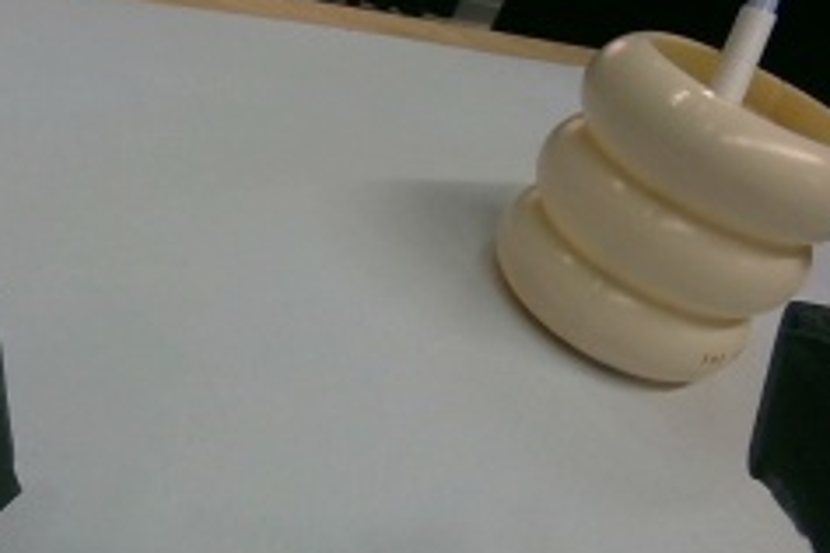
> Any idea how wide the cream ringed pen holder is?
A. 9.7cm
B. 4.9cm
A
> Depth reading at the cream ringed pen holder?
A. 24.1cm
B. 12.9cm
C. 3.7cm
D. 6.9cm
A
> What is the distance between the cream ringed pen holder at (x=681, y=204) and the white marker at (x=758, y=12), measured point to point?
A. 8.7cm
B. 19.0cm
A
